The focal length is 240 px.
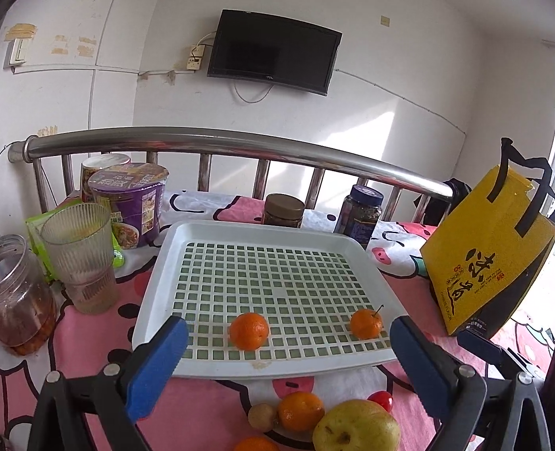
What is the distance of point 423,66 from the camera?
133.2cm

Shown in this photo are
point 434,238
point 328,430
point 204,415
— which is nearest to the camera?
point 328,430

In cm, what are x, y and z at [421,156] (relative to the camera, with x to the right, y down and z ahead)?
(116.6, -59.5, 170.8)

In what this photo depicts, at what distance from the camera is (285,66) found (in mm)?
1243

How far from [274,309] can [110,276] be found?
0.655 ft

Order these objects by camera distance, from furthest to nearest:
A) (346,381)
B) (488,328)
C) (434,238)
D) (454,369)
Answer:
(434,238) → (488,328) → (346,381) → (454,369)

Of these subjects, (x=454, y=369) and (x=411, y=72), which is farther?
(x=411, y=72)

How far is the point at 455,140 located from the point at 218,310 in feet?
7.630

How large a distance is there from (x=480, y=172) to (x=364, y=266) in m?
2.008

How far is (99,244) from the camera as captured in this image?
7.53 inches

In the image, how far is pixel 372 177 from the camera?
24.77 inches

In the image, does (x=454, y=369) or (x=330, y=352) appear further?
(x=330, y=352)

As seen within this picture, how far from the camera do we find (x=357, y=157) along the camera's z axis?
1.991 feet

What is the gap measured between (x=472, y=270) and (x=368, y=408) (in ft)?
0.970

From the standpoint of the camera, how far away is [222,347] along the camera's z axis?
0.215 m

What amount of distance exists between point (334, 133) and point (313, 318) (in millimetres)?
1527

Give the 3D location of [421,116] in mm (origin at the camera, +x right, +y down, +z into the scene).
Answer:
(1102, -889, 1539)

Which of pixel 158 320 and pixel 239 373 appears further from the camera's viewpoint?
pixel 158 320

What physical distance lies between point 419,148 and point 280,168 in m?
1.149

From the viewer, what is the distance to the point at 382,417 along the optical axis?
12.4 cm

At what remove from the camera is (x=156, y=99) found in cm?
128.8

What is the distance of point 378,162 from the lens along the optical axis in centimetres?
62.4

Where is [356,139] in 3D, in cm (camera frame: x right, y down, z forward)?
(54.8, -62.2, 159.6)
